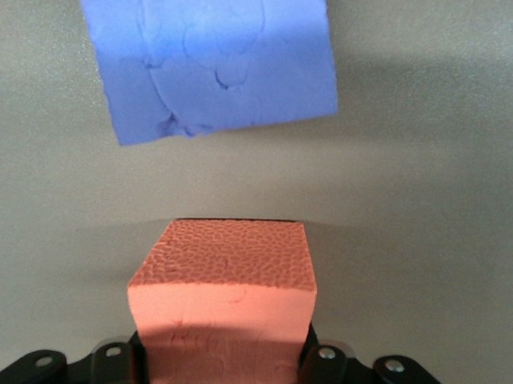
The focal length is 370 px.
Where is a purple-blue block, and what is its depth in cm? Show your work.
Location: (207, 50)
Endpoints: (96, 56), (328, 28)
Span in the image = √((328 − 96)² + (56 − 28)²) = 234 px
True span ≈ 5.8 cm
Distance from the camera = focal length × true span / span in the image = 370 × 5.8 / 234 = 9.2 cm
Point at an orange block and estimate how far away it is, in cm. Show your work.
Location: (222, 291)
Endpoints: (134, 319), (310, 319)
Span in the image = 310 − 134 = 176 px
True span ≈ 5.4 cm
Distance from the camera = focal length × true span / span in the image = 370 × 5.4 / 176 = 11.4 cm
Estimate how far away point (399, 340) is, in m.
0.185
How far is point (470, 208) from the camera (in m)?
0.163
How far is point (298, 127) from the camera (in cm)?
15.4
